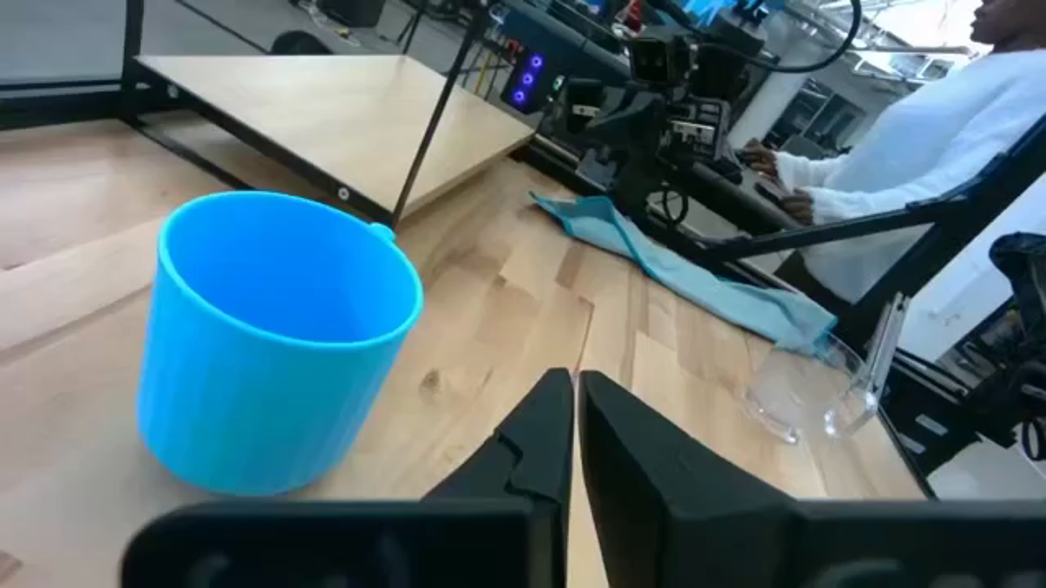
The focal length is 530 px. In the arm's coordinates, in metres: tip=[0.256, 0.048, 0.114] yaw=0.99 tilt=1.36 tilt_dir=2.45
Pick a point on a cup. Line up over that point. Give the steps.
Cup: at (263, 402)
Where the gripper would land: below the picture
Error right in the picture ~ -0.062 m
Error up in the picture ~ 0.031 m
Picture right, in the arm's axes = (cos(yaw), sin(yaw)) = (cos(0.99), sin(0.99)) = (0.549, 0.836)
Picture up, in the arm's axes = (-sin(yaw), cos(yaw)) = (-0.836, 0.549)
Move = error right * picture right + error up * picture up = -0.062 * (0.549, 0.836) + 0.031 * (-0.836, 0.549) = (-0.060, -0.035) m
New position = tip + move = (0.256, 0.048) + (-0.060, -0.035) = (0.196, 0.013) m
Distance to move = sqrt((-0.060)**2 + (-0.035)**2) = 0.069 m
Lined up already (within 0.02 m)? 0.069 >= 0.02, so no
